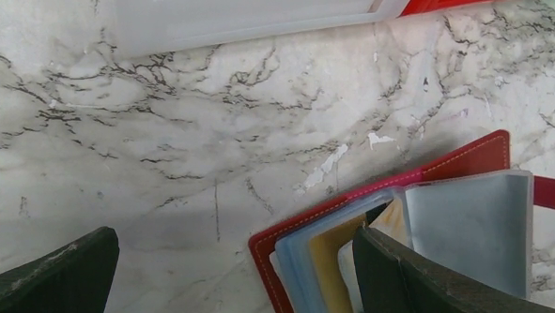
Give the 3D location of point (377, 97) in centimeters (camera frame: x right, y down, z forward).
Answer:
(5.4, -3.2, 22.8)

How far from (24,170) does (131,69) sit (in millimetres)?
59

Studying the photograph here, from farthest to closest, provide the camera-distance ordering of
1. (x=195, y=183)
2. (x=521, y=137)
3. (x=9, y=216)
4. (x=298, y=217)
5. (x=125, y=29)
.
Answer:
(x=521, y=137), (x=298, y=217), (x=195, y=183), (x=9, y=216), (x=125, y=29)

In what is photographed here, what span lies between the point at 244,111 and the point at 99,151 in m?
0.068

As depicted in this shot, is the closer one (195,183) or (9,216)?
(9,216)

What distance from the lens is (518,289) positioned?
22.2 cm

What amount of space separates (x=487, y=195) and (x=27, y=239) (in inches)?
8.76

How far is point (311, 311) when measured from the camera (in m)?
0.217

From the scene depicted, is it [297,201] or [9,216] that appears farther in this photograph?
[297,201]

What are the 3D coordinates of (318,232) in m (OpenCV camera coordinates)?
(0.021, 0.039, 0.208)

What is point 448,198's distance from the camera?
22.3cm

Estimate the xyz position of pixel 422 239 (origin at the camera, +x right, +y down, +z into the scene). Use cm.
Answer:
(8.2, 4.8, 23.3)

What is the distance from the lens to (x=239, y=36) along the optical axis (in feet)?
0.517

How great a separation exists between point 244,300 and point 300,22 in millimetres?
141

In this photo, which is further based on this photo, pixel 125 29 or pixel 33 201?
pixel 33 201

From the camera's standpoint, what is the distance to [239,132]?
0.641 ft

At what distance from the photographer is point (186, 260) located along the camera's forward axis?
19.4 centimetres

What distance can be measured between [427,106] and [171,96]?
0.490 feet

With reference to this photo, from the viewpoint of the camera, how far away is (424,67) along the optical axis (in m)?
0.239

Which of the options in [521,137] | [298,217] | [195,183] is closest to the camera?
[195,183]

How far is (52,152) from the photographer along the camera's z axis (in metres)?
0.160

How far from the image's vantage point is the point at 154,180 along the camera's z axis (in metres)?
0.181

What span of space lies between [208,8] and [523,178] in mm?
173
